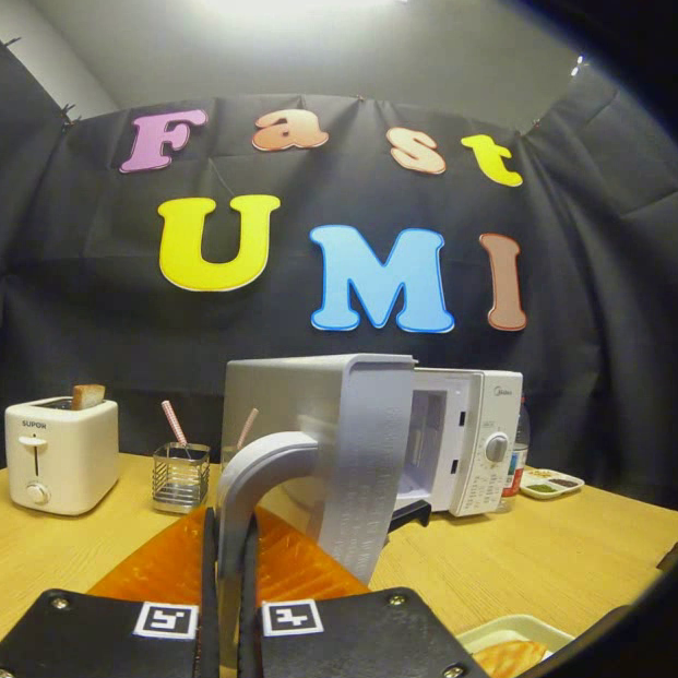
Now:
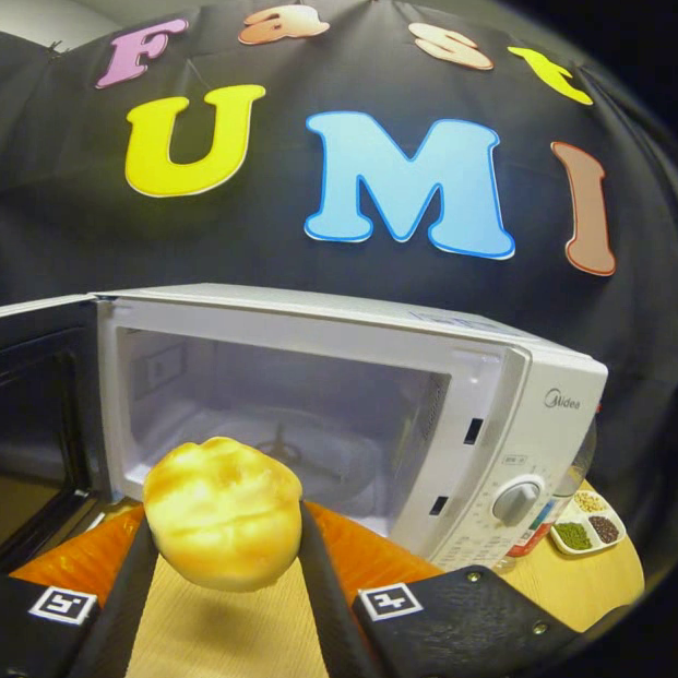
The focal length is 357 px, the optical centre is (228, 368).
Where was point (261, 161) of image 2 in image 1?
[276, 264]
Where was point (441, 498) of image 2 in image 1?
[454, 461]
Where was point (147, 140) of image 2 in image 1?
[180, 236]
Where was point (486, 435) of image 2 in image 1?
[469, 419]
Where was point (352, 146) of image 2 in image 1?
[343, 256]
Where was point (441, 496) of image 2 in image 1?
[454, 460]
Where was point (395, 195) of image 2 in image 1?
[374, 294]
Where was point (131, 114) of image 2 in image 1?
[162, 207]
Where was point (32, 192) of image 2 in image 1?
[58, 268]
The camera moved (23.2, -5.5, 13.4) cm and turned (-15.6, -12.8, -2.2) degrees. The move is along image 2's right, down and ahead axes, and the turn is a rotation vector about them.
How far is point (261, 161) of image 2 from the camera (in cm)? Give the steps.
Match in image 1: (276, 264)
Lens distortion: too large to triangulate
Depth by eye ≈ 51.6 cm
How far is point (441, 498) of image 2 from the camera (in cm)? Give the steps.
Match in image 1: (454, 461)
Lens distortion: too large to triangulate
Depth by eye ≈ 21.7 cm
